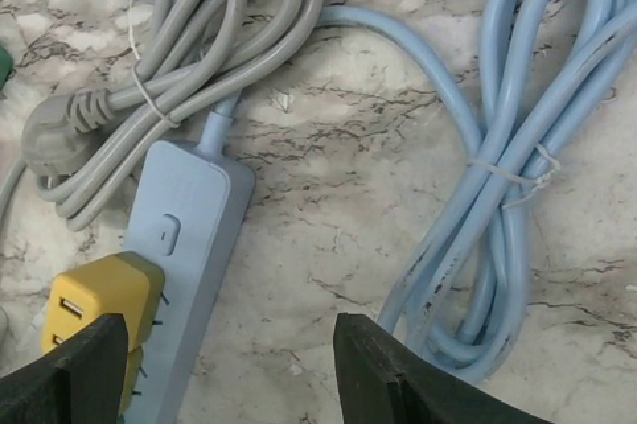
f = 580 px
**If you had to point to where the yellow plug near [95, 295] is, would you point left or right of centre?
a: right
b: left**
b

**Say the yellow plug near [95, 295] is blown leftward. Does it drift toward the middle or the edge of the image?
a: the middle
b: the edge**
b

